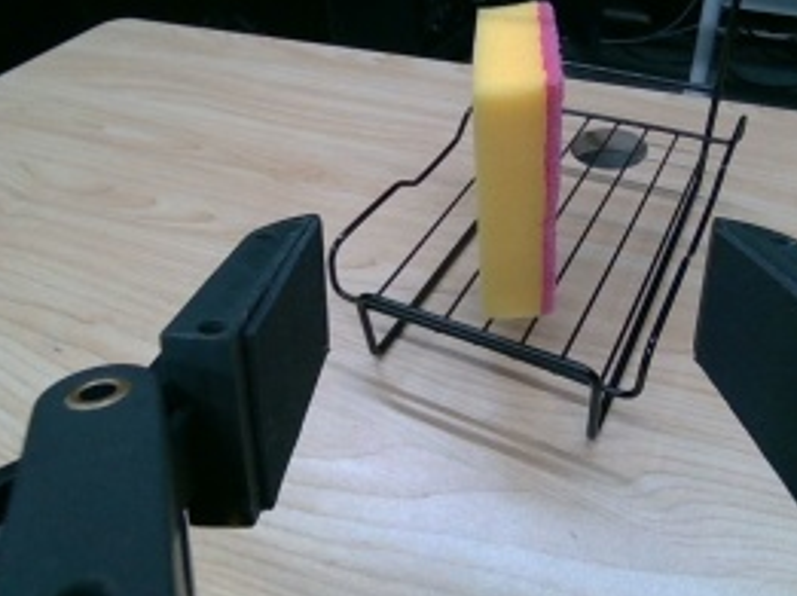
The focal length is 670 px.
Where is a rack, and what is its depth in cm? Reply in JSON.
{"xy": [624, 242], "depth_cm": 36.6}
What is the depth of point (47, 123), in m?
0.53
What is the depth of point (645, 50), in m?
1.91
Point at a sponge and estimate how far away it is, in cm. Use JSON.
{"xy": [514, 166], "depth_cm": 23.0}
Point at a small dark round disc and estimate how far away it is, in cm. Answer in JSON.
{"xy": [609, 148], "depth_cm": 43.4}
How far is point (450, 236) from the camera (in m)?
0.38
